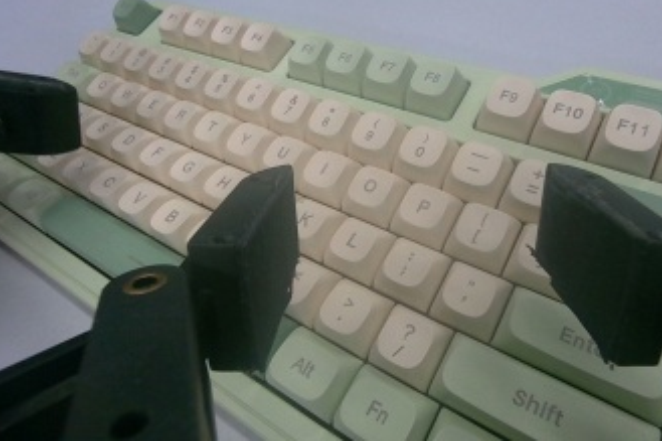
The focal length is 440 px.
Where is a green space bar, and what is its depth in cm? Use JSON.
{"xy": [91, 232], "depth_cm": 15.9}
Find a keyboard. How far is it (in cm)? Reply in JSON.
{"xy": [433, 347], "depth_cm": 11.2}
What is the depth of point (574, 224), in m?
0.082
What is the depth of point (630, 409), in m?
0.100
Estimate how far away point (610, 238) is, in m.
0.073
